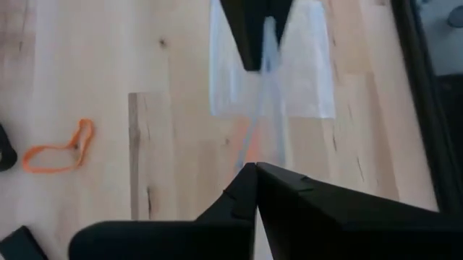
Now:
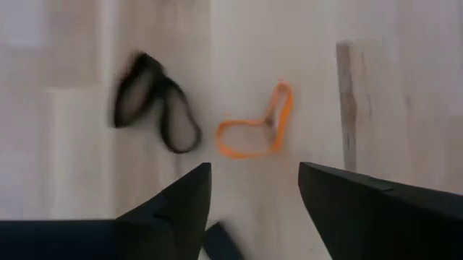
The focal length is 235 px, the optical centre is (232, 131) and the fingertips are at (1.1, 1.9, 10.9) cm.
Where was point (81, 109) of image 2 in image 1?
out of view
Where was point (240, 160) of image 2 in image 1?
[49, 174]
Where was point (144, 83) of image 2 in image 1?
out of view
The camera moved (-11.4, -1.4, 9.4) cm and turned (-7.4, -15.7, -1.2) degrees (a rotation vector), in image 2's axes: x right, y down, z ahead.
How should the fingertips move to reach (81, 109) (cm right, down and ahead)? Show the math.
Match in image 1: out of view, so can't triangulate
Estimated depth: about 17.9 cm
Right of the camera: about -11.7 cm
Down from the camera: about -1.7 cm
Offset = (right, down, depth) - fingertips = (-11.7, -1.7, 17.9) - (1.1, 1.9, 10.9) = (-12.8, -3.6, 7.0) cm
Between the fingers? no
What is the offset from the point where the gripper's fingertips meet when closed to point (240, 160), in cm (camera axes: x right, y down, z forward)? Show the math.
Match in image 1: (49, 174)
Lens distortion: small
With the camera's turn undone = (49, 174) rotated by (7.4, 15.7, 1.2) degrees = (137, 136)
Shift in x = 137 - 240 = -103 px
Pixels from centre = 137 - 232 = -95 px
Depth = (focal length * move right - pixels from centre * move ahead) / shift = (235 * (-11.4) - (-95) * 9.4) / (-103) = (-2679 - (-893)) / (-103) = -1786 / (-103) = 17.3 cm
Right of the camera = (x - centre x) * depth / focal length = (240 - 232) * 17.3 / 235 = 0.6 cm
Down from the camera = (y - centre y) * depth / focal length = (160 - 131) * 17.3 / 235 = 2.1 cm
Offset = (right, down, depth) - fingertips = (0.6, 2.1, 17.3) - (1.1, 1.9, 10.9) = (-0.5, 0.2, 6.4) cm
Between the fingers? no
